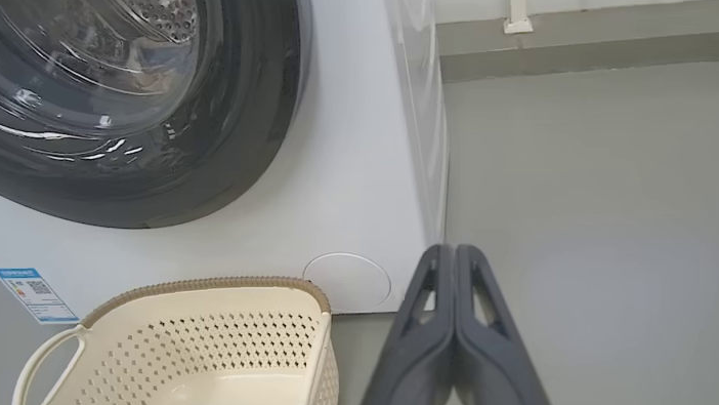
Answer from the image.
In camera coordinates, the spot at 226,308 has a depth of 58.2 centimetres.
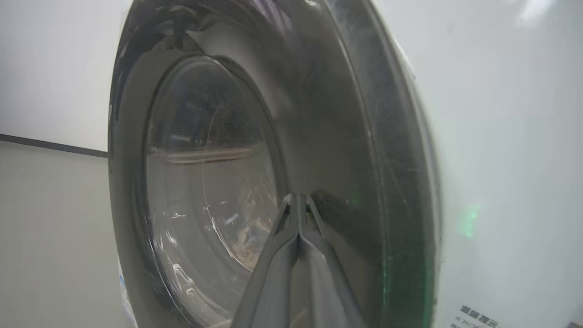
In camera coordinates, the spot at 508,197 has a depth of 9.5 centimetres.
